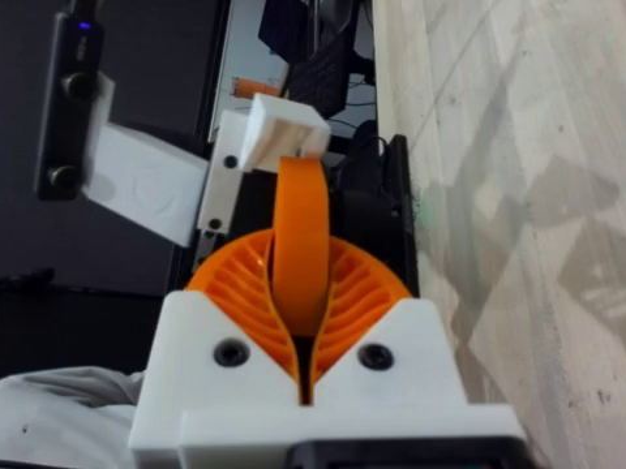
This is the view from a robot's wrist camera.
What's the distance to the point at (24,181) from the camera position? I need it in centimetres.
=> Around 198.2 centimeters.
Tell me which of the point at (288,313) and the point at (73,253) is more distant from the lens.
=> The point at (73,253).
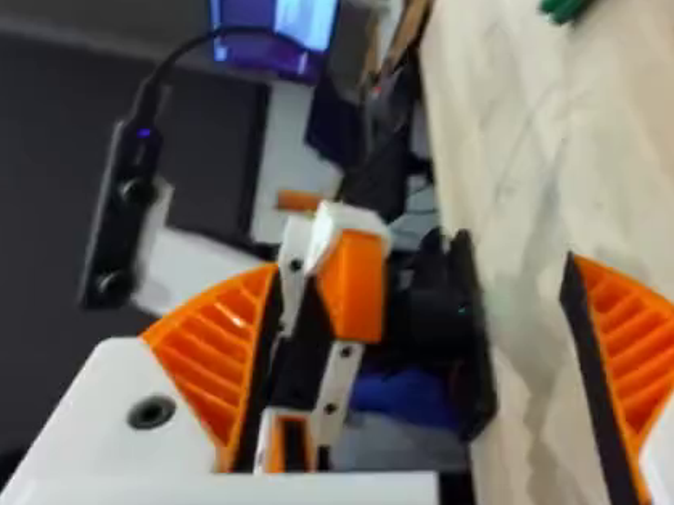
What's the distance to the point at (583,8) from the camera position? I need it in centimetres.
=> Around 40.8 centimeters.
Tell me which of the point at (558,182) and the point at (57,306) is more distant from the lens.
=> The point at (57,306).
